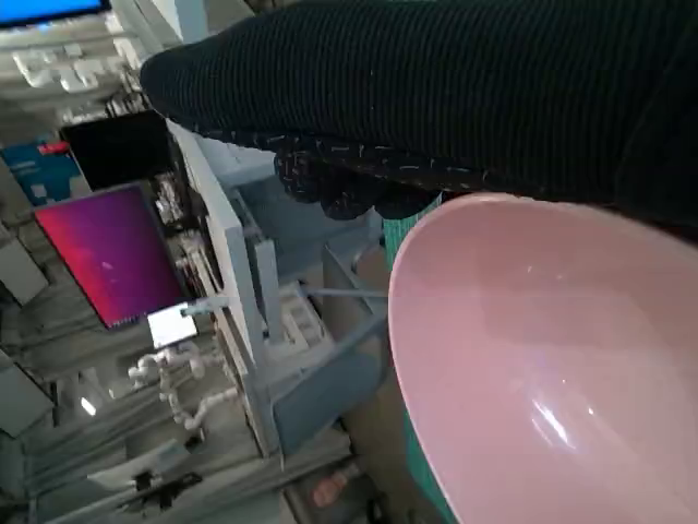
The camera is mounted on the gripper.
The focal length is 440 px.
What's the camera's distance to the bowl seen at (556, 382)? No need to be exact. 18 centimetres
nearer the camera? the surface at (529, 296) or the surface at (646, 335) the surface at (646, 335)
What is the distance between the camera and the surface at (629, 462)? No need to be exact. 16 centimetres
